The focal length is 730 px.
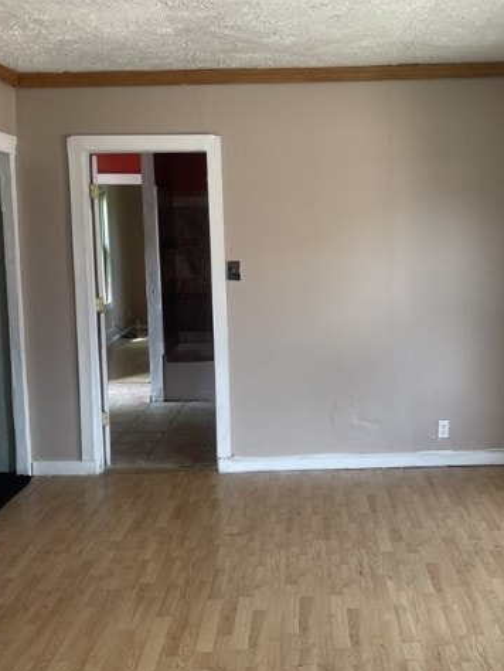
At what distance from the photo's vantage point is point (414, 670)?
2481 millimetres

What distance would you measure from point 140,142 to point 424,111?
1699 mm

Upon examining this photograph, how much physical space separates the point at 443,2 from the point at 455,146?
1377 millimetres

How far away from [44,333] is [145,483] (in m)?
1.11

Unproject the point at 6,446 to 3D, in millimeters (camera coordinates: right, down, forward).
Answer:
(-1533, 696, 4733)

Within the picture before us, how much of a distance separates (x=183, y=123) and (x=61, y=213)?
2.99 feet

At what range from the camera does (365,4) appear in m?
3.04

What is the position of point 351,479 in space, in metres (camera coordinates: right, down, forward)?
(0.60, 0.87, 4.40)

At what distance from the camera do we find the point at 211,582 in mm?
3198

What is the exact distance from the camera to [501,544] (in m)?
3.42

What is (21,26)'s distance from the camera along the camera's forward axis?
335 centimetres

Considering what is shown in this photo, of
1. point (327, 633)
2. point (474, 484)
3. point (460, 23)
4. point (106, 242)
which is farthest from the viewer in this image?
point (106, 242)

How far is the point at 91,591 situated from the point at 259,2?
256cm

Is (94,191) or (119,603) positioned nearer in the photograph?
(119,603)

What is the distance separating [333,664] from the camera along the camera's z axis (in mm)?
2537

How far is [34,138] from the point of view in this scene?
14.7 feet

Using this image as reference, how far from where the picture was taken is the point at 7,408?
4685 mm

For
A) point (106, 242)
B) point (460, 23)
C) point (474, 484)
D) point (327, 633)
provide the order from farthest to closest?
point (106, 242) > point (474, 484) > point (460, 23) > point (327, 633)

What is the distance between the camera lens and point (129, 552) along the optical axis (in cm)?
354

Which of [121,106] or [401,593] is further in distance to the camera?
[121,106]

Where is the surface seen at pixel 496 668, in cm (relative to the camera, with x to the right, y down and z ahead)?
(83, 113, 246)

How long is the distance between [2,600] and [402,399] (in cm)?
250

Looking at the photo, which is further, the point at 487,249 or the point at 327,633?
the point at 487,249
